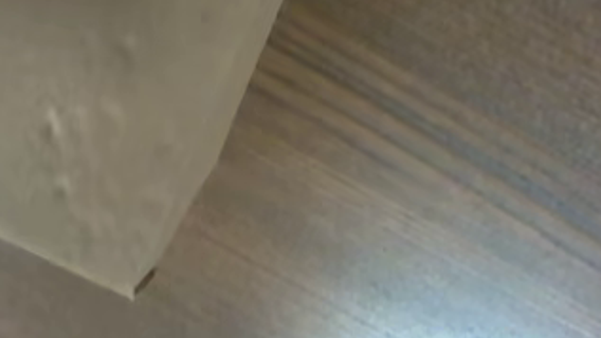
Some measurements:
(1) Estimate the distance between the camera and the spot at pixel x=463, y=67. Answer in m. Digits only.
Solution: 0.25
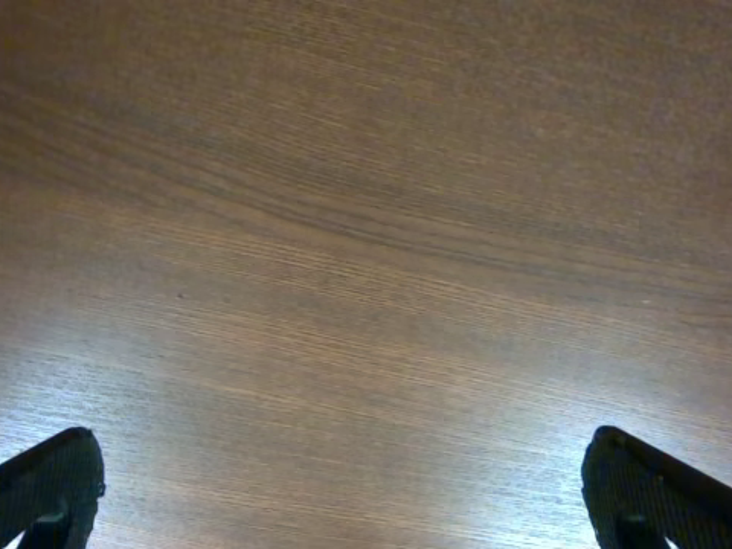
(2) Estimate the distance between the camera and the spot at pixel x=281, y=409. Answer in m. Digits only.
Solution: 0.30
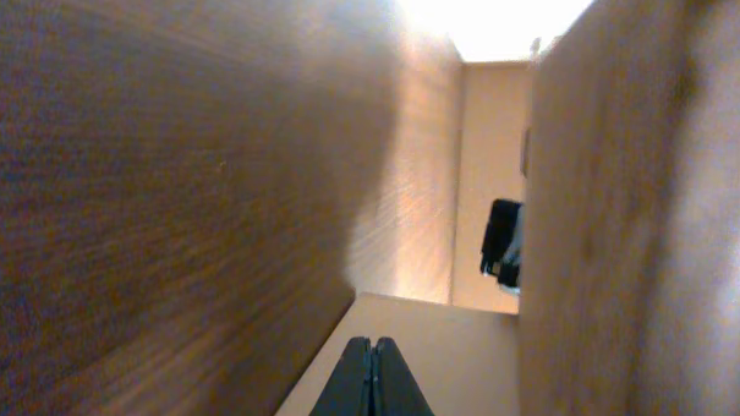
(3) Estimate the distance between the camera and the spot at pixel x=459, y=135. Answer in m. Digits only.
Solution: 0.86
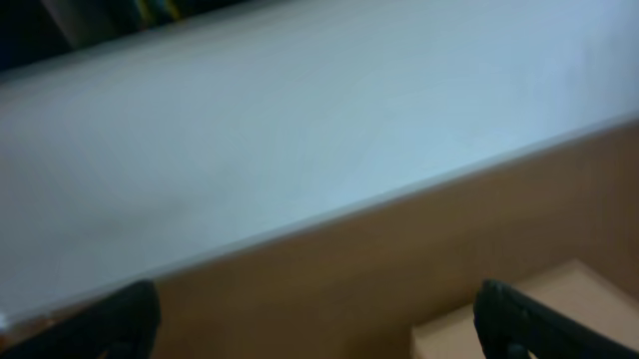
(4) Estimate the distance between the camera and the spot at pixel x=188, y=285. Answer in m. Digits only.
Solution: 0.57
